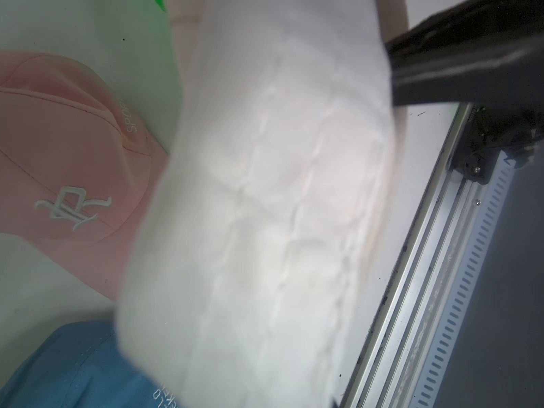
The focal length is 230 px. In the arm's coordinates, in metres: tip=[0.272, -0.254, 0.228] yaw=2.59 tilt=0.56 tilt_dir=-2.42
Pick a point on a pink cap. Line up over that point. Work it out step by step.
Pink cap: at (52, 159)
Going straight down, the gripper lands at: (257, 252)
Offset right in the picture ≈ -0.173 m
Offset up in the picture ≈ 0.091 m
Picture right, in the arm's axes = (cos(yaw), sin(yaw)) = (cos(2.59), sin(2.59)) = (-0.852, 0.524)
Picture up, in the arm's axes = (-sin(yaw), cos(yaw)) = (-0.524, -0.852)
Move = offset right * picture right + offset up * picture up = -0.173 * (-0.852, 0.524) + 0.091 * (-0.524, -0.852) = (0.100, -0.168) m
Target = tip + move = (0.272, -0.254) + (0.100, -0.168) = (0.372, -0.422) m
Distance to move = sqrt(0.100^2 + (-0.168)^2) = 0.196 m
Lined up already (within 0.02 m)? 0.196 >= 0.02, so no
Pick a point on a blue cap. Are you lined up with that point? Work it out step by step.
Blue cap: at (69, 372)
Going straight down, the gripper lands at: (257, 252)
Offset right in the picture ≈ -0.165 m
Offset up in the picture ≈ -0.078 m
Picture right, in the arm's axes = (cos(yaw), sin(yaw)) = (cos(2.59), sin(2.59)) = (-0.852, 0.524)
Picture up, in the arm's axes = (-sin(yaw), cos(yaw)) = (-0.524, -0.852)
Move = offset right * picture right + offset up * picture up = -0.165 * (-0.852, 0.524) + (-0.078) * (-0.524, -0.852) = (0.181, -0.020) m
Target = tip + move = (0.272, -0.254) + (0.181, -0.020) = (0.453, -0.274) m
Distance to move = sqrt(0.181^2 + (-0.020)^2) = 0.182 m
Lined up (within 0.02 m)? 0.182 >= 0.02, so no
